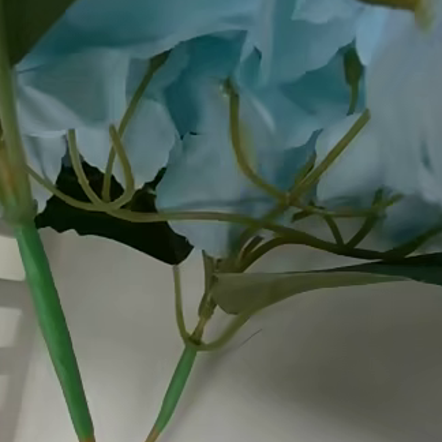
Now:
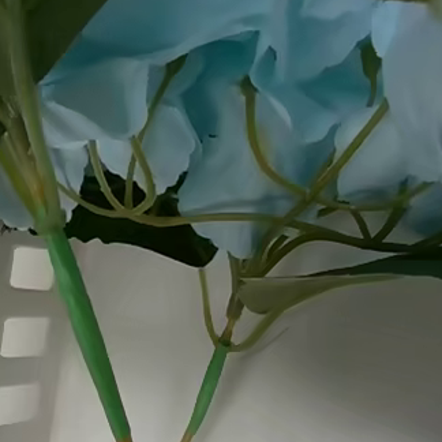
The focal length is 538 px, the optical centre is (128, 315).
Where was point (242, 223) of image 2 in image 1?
[219, 222]
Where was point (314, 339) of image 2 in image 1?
[284, 341]
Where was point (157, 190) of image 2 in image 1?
[136, 185]
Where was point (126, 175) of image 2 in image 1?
[104, 168]
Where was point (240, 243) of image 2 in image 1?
[216, 242]
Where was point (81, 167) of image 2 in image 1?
[58, 156]
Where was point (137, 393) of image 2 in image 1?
[105, 389]
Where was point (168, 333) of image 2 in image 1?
[140, 330]
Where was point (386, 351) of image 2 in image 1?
[353, 357]
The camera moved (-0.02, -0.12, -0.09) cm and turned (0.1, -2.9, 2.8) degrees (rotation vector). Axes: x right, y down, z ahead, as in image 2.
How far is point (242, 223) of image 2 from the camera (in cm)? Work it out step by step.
Match in image 1: (219, 222)
Lens distortion: small
With the camera's turn undone = (219, 222) rotated by (-0.1, 2.9, -2.8) degrees = (243, 217)
Shift in y = 217 − 223 = -6 px, too small to triangulate
Depth ≈ 13.0 cm
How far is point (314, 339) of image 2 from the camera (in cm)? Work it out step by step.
Match in image 1: (284, 341)
Lens distortion: small
With the camera's turn undone = (284, 341) rotated by (-0.1, 2.9, -2.8) degrees = (315, 334)
Shift in y = 334 − 339 = -5 px, too small to triangulate
Depth ≈ 16.5 cm
